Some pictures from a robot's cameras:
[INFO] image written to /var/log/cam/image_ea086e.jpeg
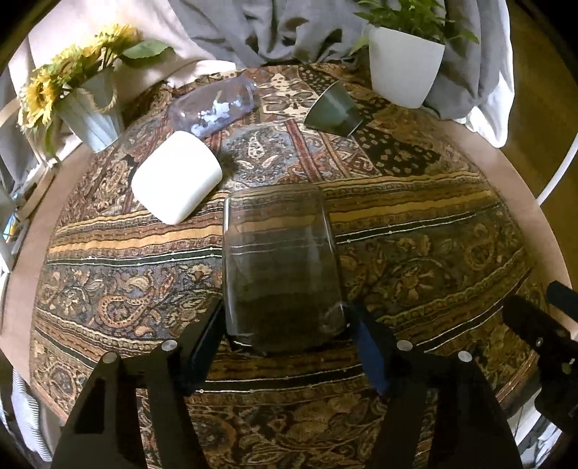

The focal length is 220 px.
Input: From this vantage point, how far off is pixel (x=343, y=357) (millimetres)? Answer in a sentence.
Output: The camera is 128 millimetres from pixel (x=343, y=357).
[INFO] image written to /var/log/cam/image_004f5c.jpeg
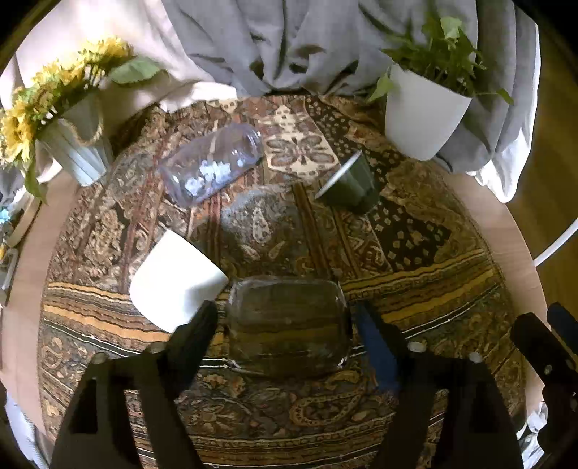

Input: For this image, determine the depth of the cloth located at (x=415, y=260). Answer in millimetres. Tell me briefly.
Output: 218 millimetres from the camera.
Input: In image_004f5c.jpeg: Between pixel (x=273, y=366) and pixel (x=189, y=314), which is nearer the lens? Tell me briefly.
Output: Going with pixel (x=273, y=366).
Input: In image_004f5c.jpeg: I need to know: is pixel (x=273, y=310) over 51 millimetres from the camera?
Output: yes
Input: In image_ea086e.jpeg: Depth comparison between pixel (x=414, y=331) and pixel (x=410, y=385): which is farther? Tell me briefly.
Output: Pixel (x=414, y=331).
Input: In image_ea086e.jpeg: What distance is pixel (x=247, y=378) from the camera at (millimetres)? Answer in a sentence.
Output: Its depth is about 124 millimetres.
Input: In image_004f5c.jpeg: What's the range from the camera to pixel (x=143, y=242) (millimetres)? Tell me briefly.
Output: Estimated at 225 millimetres.
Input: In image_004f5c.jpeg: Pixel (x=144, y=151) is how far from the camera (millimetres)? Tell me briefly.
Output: 329 millimetres.
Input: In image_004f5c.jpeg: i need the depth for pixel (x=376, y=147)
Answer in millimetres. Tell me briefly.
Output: 323 millimetres from the camera.
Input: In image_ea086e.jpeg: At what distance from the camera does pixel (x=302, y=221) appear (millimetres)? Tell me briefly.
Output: Roughly 119 millimetres.
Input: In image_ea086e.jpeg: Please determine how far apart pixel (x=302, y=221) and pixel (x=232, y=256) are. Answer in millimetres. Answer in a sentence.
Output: They're about 42 millimetres apart.
